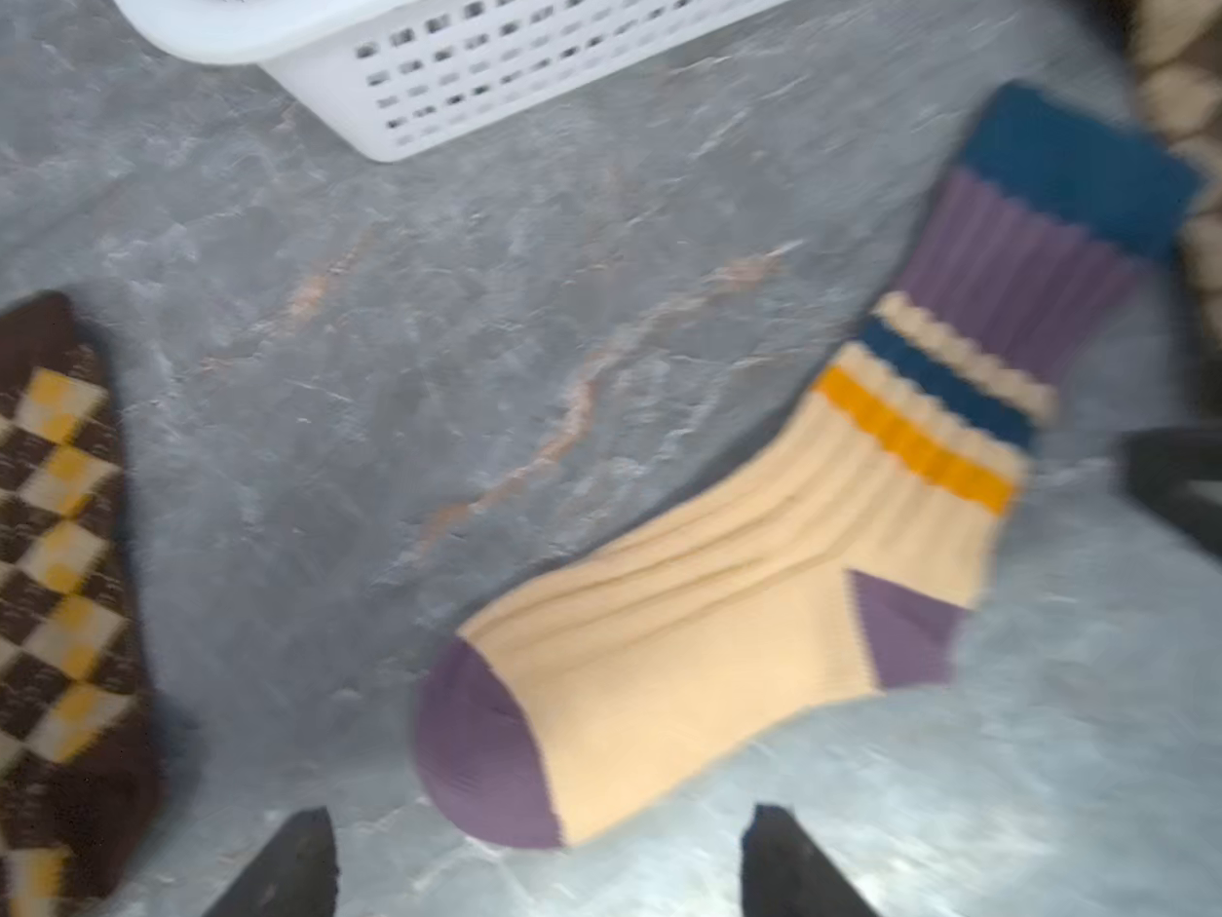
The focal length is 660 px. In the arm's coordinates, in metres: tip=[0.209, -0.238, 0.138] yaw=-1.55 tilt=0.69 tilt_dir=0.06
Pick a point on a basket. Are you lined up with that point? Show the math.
Basket: at (380, 49)
Spot straight below the gripper: (537, 726)
Gap right in the picture ≈ -0.041 m
Gap up in the picture ≈ 0.180 m
Picture right, in the arm's axes = (cos(yaw), sin(yaw)) = (cos(-1.55), sin(-1.55)) = (0.021, -1.000)
Picture up, in the arm's axes = (-sin(yaw), cos(yaw)) = (1.000, 0.021)
Move = gap right × picture right + gap up × picture up = -0.041 × (0.021, -1.000) + 0.180 × (1.000, 0.021) = (0.179, 0.045) m
Target = tip + move = (0.209, -0.238) + (0.179, 0.045) = (0.388, -0.193) m
Distance to move = √(0.179² + 0.045²) = 0.185 m
Lined up (within 0.02 m)? 0.185 ≥ 0.02, so no
